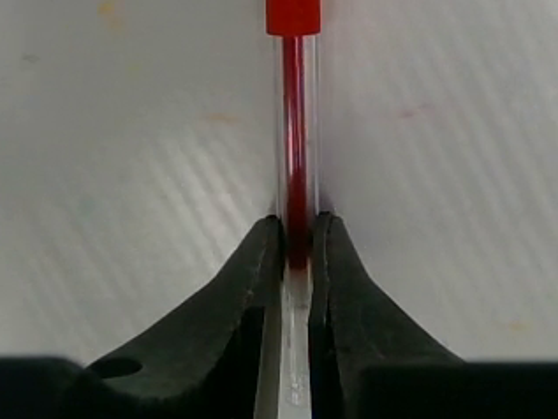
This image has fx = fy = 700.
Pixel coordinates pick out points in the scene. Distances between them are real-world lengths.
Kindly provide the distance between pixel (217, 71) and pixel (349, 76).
0.028 m
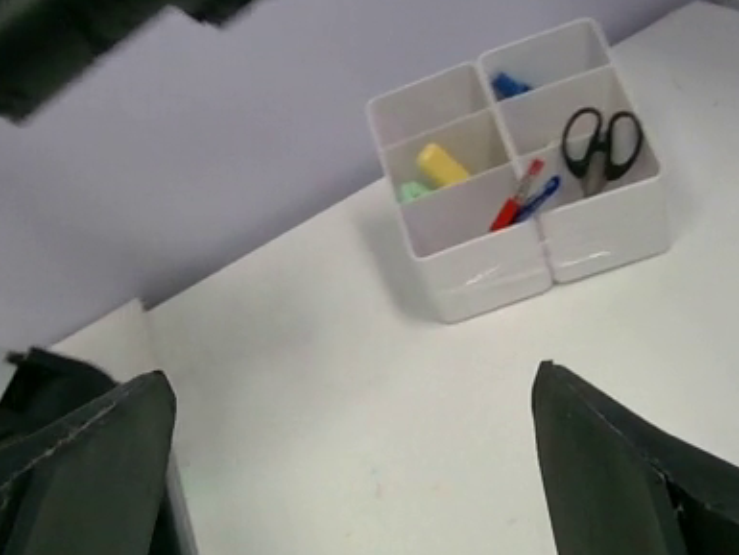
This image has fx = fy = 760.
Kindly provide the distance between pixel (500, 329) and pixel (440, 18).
0.359 m
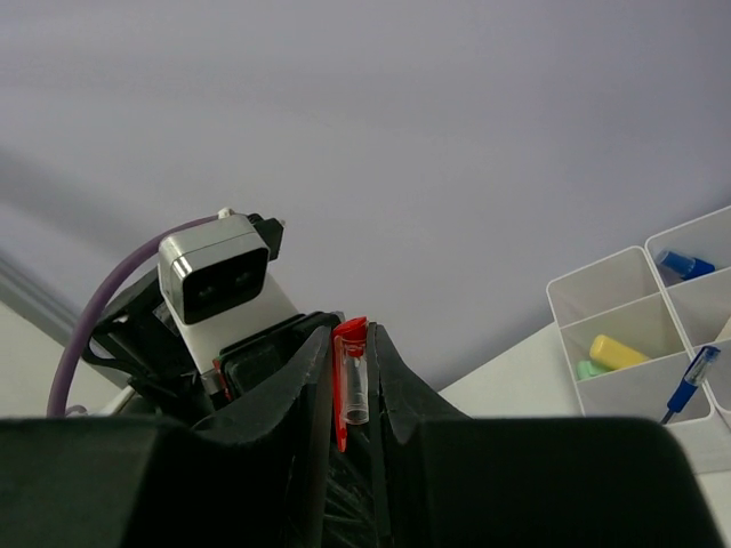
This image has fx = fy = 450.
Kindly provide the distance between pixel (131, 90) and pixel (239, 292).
0.442 m
